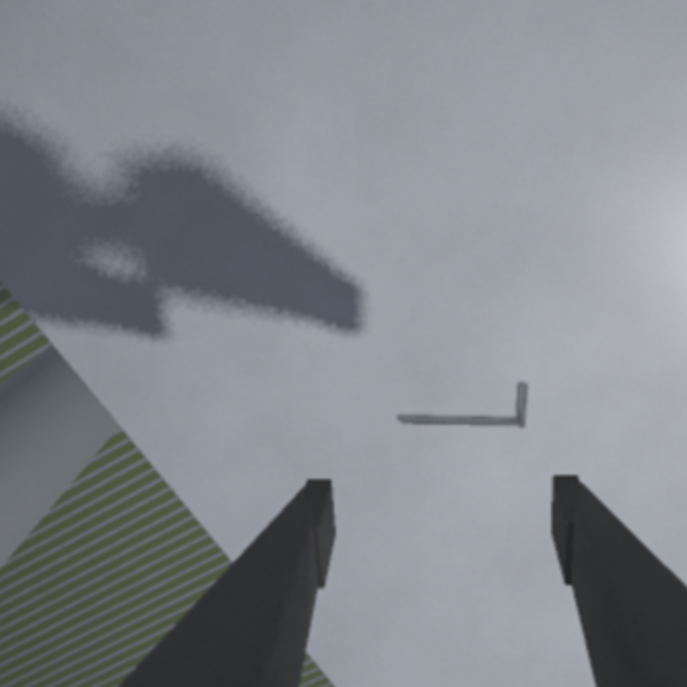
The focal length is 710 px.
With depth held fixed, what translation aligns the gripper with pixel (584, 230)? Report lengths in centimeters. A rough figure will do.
right: 5 cm / up: 5 cm

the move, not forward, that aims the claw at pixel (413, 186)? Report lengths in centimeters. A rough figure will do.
left: 1 cm / up: 7 cm

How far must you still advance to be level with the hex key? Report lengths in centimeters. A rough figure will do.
8 cm

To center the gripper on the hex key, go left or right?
right

